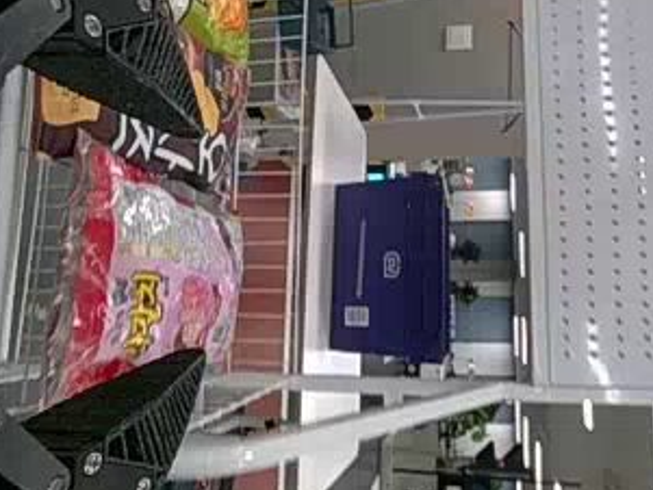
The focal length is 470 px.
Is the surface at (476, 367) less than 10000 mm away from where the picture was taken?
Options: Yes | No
Yes
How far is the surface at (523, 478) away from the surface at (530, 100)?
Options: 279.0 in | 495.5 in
279.0 in
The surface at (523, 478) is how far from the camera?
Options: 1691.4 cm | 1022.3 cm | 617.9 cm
617.9 cm
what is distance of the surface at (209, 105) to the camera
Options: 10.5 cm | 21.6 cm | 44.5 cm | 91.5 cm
44.5 cm
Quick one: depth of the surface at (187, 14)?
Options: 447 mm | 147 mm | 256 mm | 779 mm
447 mm
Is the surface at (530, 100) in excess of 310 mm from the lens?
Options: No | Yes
Yes
